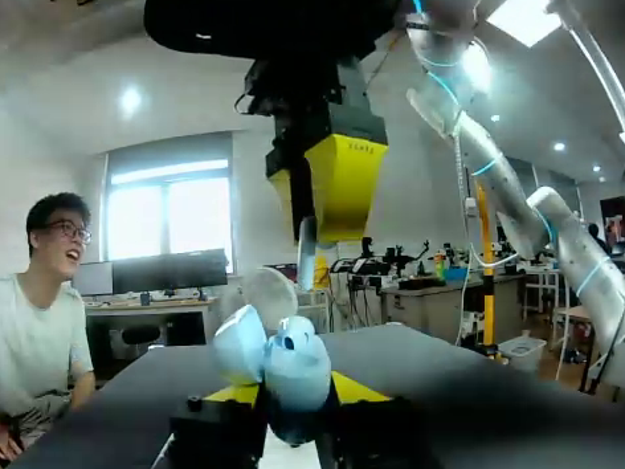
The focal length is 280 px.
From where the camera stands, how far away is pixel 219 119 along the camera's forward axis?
8.563 ft

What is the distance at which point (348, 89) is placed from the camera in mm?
91

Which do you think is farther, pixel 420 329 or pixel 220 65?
pixel 220 65

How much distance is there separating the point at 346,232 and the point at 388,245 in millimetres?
2873

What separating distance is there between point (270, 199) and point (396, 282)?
1571 millimetres

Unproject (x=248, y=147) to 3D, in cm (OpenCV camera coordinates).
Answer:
(-67.8, -95.3, 286.9)

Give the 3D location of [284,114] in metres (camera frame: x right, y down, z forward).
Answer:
(-0.014, -0.063, 0.135)

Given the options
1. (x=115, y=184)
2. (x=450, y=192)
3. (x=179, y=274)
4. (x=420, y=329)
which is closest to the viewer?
(x=420, y=329)

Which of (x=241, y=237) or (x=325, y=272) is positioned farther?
(x=241, y=237)

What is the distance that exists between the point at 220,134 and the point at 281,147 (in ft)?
10.100

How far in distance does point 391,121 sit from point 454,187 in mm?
1097

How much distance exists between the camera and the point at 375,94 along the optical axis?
2564mm

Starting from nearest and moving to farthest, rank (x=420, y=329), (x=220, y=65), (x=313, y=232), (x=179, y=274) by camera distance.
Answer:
(x=313, y=232) < (x=420, y=329) < (x=220, y=65) < (x=179, y=274)

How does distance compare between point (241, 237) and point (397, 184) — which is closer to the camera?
point (241, 237)

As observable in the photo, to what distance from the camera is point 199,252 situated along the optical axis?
2269 millimetres

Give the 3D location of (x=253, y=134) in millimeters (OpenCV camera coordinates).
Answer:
(-628, -1115, 2891)

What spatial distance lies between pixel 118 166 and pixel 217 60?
1752 mm

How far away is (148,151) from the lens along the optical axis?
2.670 meters

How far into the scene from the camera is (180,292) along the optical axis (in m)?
2.159

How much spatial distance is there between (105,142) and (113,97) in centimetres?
76.0

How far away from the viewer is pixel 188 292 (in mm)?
2177

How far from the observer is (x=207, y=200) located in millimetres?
2817

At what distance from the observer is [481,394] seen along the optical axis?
0.864 feet
